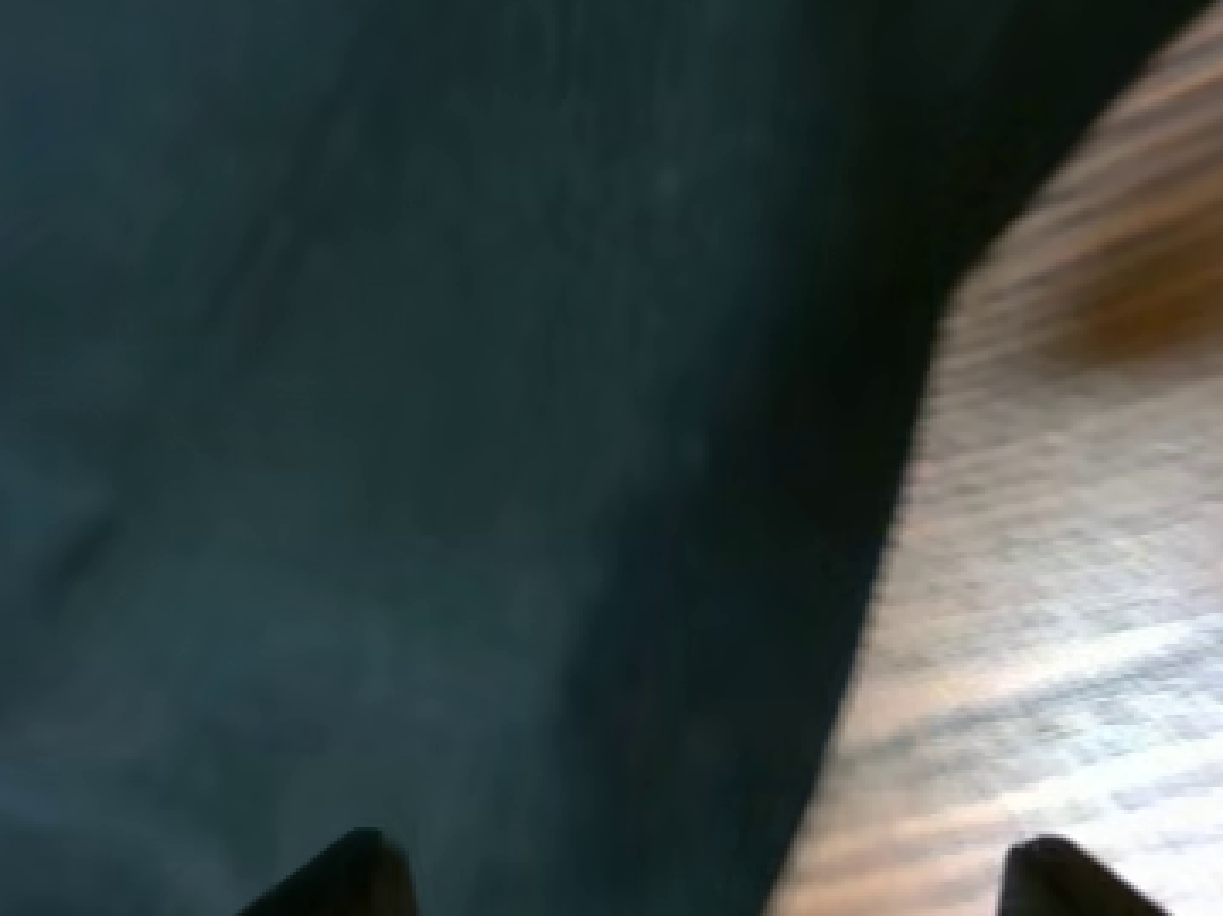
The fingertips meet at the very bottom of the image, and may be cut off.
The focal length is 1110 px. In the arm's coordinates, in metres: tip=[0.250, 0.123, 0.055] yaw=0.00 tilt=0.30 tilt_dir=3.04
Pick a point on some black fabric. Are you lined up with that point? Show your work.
Black fabric: at (291, 257)
Going straight down, the gripper lands at: (841, 571)
Error right in the picture ≈ -0.083 m
Error up in the picture ≈ 0.038 m
Picture right, in the arm's axes = (cos(yaw), sin(yaw)) = (cos(0.00), sin(0.00)) = (1.000, 0.000)
Picture up, in the arm's axes = (-sin(yaw), cos(yaw)) = (0.000, 1.000)
Move = error right × picture right + error up × picture up = -0.083 × (1.000, 0.000) + 0.038 × (0.000, 1.000) = (-0.083, 0.038) m
Target = tip + move = (0.250, 0.123) + (-0.083, 0.038) = (0.167, 0.161) m
Length of the move = √((-0.083)² + 0.038²) = 0.091 m
Lined up (within 0.02 m)? 0.091 ≥ 0.02, so no
